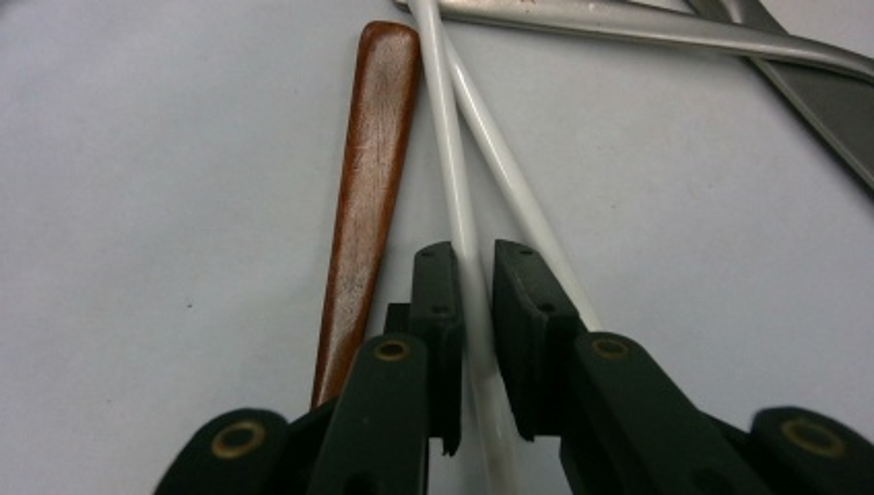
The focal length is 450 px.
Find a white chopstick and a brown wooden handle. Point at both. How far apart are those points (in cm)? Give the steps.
White chopstick: pixel (487, 384), depth ~ 9.4 cm
Brown wooden handle: pixel (386, 69), depth ~ 11.1 cm
Difference in the image plane ~ 7.7 cm
Depth difference = 11.1 - 9.4 = 1.7 cm
Distance = sqrt(difference in the image plane**2 + depth difference**2) = sqrt(7.7**2 + 1.7**2) = 7.9 cm
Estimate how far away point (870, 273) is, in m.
0.115
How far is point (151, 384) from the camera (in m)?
0.108
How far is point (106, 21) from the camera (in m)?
0.117
